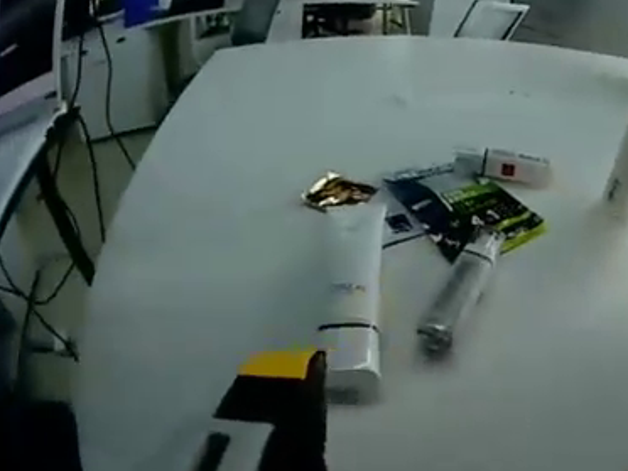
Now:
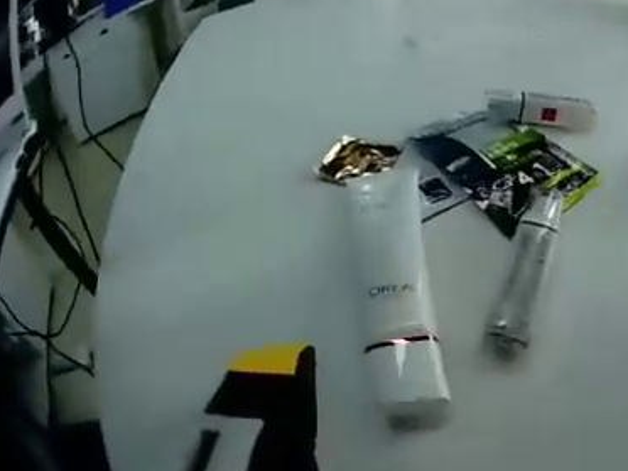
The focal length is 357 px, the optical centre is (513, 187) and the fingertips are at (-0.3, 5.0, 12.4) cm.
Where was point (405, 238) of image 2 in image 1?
[366, 257]
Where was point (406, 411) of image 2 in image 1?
[343, 382]
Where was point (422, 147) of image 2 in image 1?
[394, 189]
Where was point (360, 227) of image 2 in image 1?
[331, 245]
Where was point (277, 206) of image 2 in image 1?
[266, 222]
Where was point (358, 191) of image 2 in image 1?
[335, 217]
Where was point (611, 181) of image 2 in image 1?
[558, 229]
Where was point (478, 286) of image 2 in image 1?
[421, 300]
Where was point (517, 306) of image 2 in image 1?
[447, 315]
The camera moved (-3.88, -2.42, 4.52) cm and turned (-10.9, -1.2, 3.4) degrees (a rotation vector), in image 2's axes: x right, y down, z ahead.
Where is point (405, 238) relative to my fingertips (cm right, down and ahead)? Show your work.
Same point in image 1: (366, 257)
Lens distortion: too large to triangulate
Depth ≈ 22.4 cm
Right of the camera ≈ -7.0 cm
Down from the camera ≈ 3.3 cm
From the fingertips = (right, down, depth) - fingertips = (-7.0, 3.3, 22.4) - (-0.3, 5.0, 12.4) = (-6.7, -1.7, 10.0) cm
Between the fingers? no
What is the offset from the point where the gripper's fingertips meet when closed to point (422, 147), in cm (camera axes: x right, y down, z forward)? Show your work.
Same point in image 1: (394, 189)
Lens distortion: too large to triangulate
Depth ≈ 31.9 cm
Right of the camera ≈ -8.3 cm
Down from the camera ≈ -3.7 cm
From the fingertips = (right, down, depth) - fingertips = (-8.3, -3.7, 31.9) - (-0.3, 5.0, 12.4) = (-8.0, -8.7, 19.5) cm
Between the fingers? no
